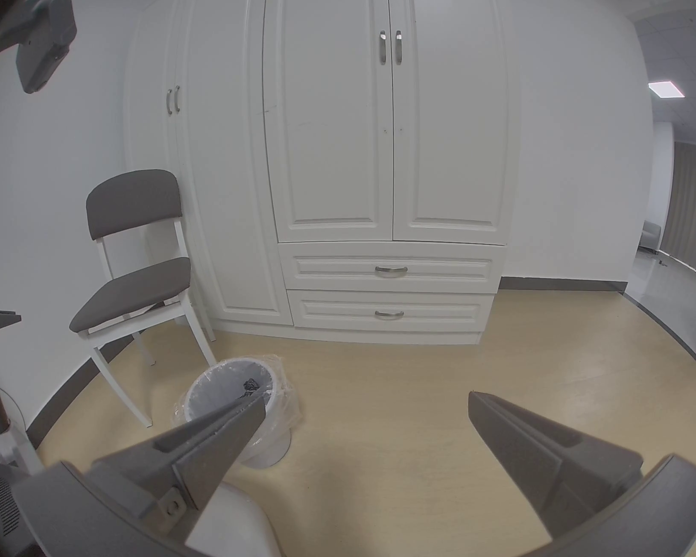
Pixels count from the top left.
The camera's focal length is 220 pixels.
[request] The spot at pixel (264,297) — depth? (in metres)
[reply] 0.89
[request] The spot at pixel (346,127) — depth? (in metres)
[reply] 0.58
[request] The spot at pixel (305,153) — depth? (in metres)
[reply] 0.63
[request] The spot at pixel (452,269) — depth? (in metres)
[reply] 0.71
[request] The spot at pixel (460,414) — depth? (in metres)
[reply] 0.57
